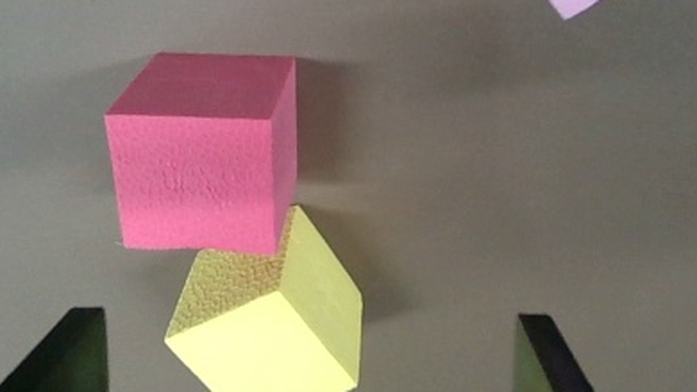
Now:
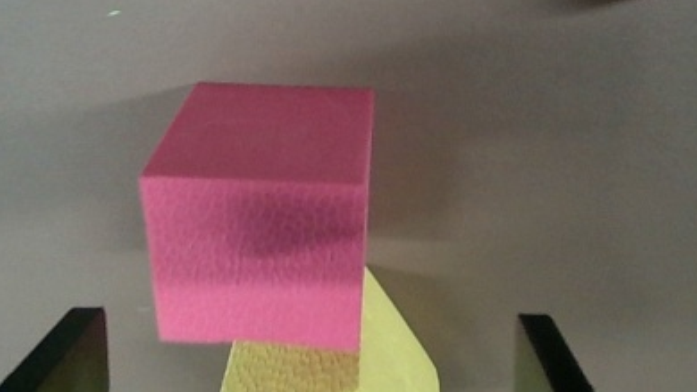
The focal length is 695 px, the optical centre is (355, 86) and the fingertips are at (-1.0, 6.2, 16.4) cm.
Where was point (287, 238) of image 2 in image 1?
[215, 162]
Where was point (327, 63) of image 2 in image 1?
[259, 37]
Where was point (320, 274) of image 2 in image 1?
[242, 191]
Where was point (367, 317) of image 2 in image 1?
[295, 241]
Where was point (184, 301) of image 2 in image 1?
[141, 215]
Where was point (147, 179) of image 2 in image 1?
[110, 116]
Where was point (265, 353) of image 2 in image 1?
[214, 272]
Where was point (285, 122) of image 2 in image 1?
[221, 79]
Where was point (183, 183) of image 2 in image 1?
[137, 119]
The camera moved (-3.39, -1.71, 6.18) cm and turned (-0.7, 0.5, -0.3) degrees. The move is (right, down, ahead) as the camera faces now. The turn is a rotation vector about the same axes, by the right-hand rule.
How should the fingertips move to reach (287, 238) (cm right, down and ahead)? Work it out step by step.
In image 1: (215, 162)
Lens distortion: small
Without the rotation = (215, 162) rotated by (0.7, -0.5, 0.3) degrees = (208, 153)
Disparity in y = 153 - 238 = -85 px
Pixels from centre = 153 - 86 = 67 px
Depth = (focal length · move down - pixels from centre · move ahead) / disparity = (695 · (-1.71) - 67 · 6.18) / (-85) = (-1188.45 - 414.06) / (-85) = -1602.51 / (-85) = 18.9 cm
Right of the camera = (x - centre x) · depth / focal length = (287 - 355) · 18.9 / 695 = -1.8 cm
Down from the camera = (y - centre y) · depth / focal length = (238 - 86) · 18.9 / 695 = 4.1 cm
Offset = (right, down, depth) - fingertips = (-1.8, 4.1, 18.9) - (-1.0, 6.2, 16.4) = (-0.8, -2.1, 2.5) cm
Would closing now pinch that exact spot? no
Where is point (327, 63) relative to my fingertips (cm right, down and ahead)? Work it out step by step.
In image 1: (259, 37)
Lens distortion: small
Without the rotation = (259, 37) rotated by (0.7, -0.5, 0.3) degrees = (253, 28)
Disparity in x = 253 - 327 = -74 px
Pixels from centre = 253 - 355 = -102 px
Depth = (focal length · move right - pixels from centre · move ahead) / disparity = (695 · (-3.39) - (-102) · 6.18) / (-74) = (-2356.05 - (-630.36)) / (-74) = -1725.69 / (-74) = 23.3 cm
Right of the camera = (x - centre x) · depth / focal length = (327 - 355) · 23.3 / 695 = -0.9 cm
Down from the camera = (y - centre y) · depth / focal length = (63 - 86) · 23.3 / 695 = -0.8 cm
Offset = (right, down, depth) - fingertips = (-0.9, -0.8, 23.3) - (-1.0, 6.2, 16.4) = (0.1, -7.0, 6.9) cm
Would closing now pinch that exact spot? no
